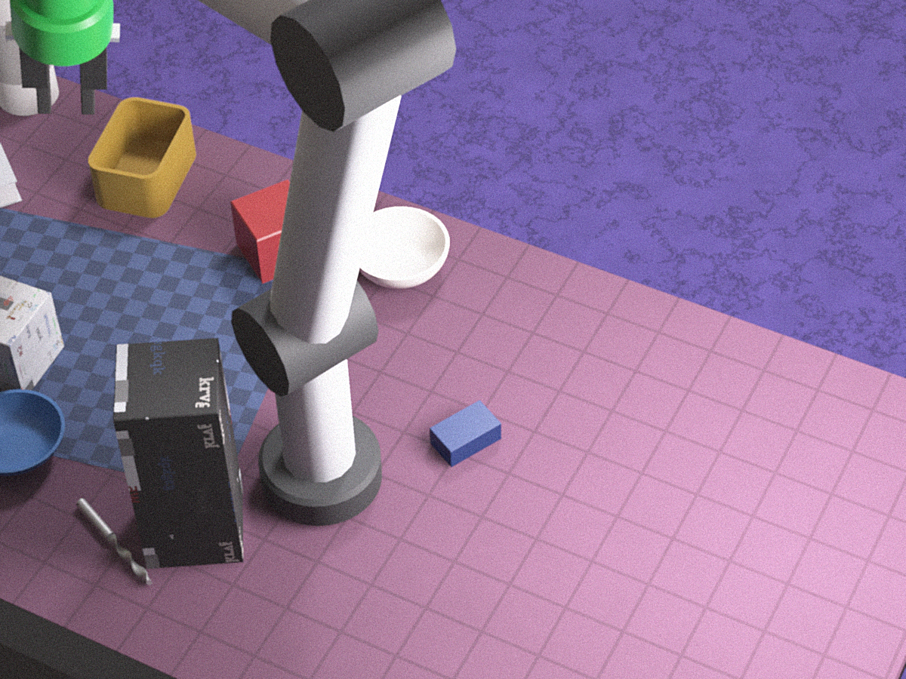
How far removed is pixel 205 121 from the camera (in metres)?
3.323

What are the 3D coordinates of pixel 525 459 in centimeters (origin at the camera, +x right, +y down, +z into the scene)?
(6.1, 10.1, 175.5)

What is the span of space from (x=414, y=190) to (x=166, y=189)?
1295mm

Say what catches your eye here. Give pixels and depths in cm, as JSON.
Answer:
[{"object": "bin", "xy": [143, 157], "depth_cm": 199.7}, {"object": "bowl", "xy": [403, 247], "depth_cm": 191.1}]

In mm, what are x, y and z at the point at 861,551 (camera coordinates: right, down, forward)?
(331, 171, 1687)

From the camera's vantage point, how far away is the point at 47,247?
192.5cm

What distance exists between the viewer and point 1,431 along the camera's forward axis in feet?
5.841

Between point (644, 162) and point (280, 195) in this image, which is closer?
point (280, 195)

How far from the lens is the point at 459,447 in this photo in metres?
1.738

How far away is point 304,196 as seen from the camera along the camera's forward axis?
1389 mm

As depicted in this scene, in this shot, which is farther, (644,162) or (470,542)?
(644,162)

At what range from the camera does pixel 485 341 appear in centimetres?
184.1

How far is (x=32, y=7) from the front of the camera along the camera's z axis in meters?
1.650

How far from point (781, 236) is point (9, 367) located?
1.623 m

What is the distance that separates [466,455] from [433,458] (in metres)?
0.028

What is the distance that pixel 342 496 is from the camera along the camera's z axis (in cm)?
169.2

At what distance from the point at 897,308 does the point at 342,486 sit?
153.7cm

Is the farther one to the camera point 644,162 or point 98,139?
point 644,162
